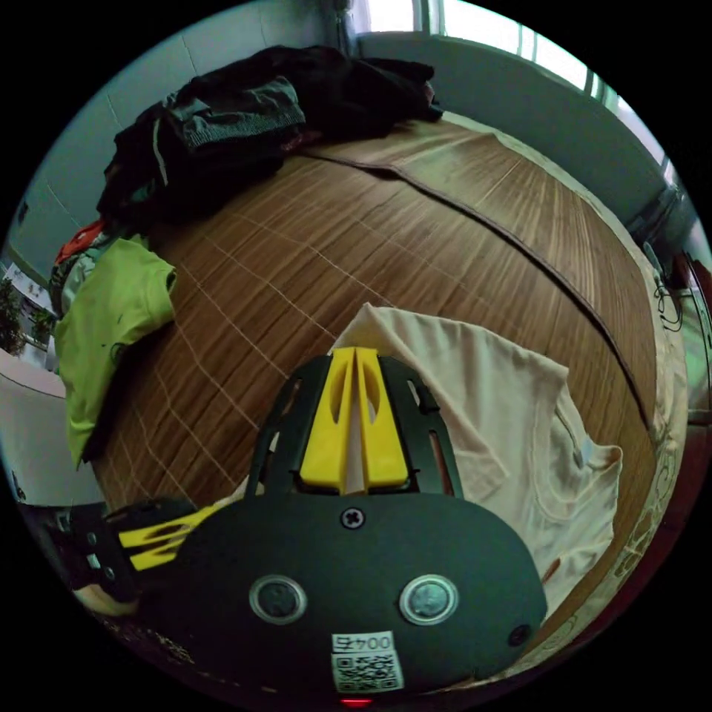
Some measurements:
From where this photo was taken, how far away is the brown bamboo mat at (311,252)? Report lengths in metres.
The brown bamboo mat at (311,252) sits about 0.196 metres away.
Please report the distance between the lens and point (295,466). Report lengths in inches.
Roughly 2.4 inches from the viewpoint.
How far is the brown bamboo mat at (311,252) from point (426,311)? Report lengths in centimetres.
That's roughly 13.1 centimetres.
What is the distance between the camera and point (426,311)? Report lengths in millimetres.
Point (426,311) sits about 174 millimetres away.
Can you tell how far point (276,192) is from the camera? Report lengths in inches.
9.2 inches or so.
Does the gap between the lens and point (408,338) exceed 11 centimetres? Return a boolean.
true
